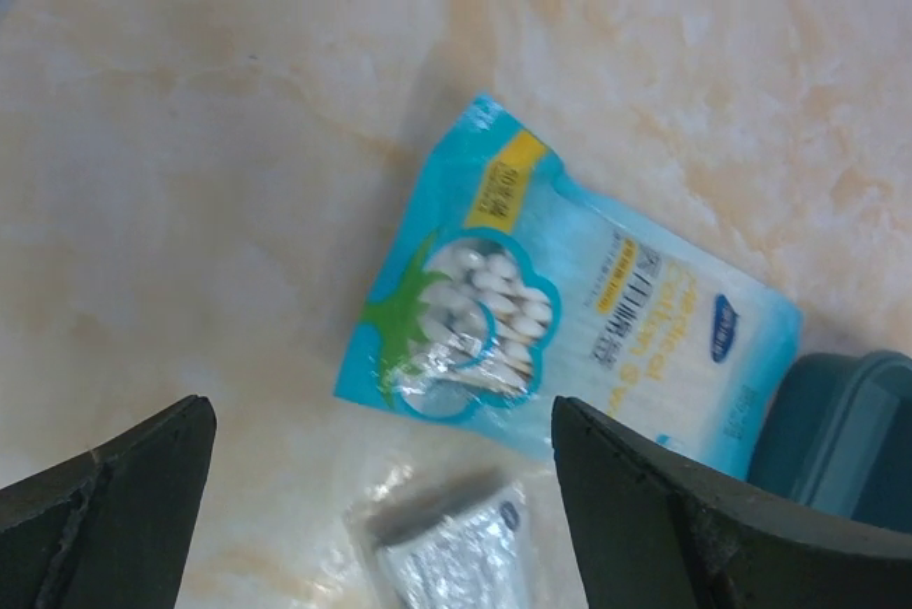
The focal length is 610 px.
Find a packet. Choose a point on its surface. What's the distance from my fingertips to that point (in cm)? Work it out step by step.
Where the fingertips would meet: at (379, 414), depth ≈ 14.9 cm
Packet: at (544, 300), depth ≈ 18.4 cm
Forward = object depth − fingertip depth = 18.4 − 14.9 = 3.5 cm
Right of the fingertips ≈ 5.0 cm
Down from the fingertips ≈ -3.0 cm
Straight-line distance = √(forward² + right² + down²) = √(3.5² + 5.0² + (-3.0)²) = 6.8 cm
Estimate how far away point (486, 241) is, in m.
0.175
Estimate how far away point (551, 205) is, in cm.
17.9
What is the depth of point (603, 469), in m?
0.114
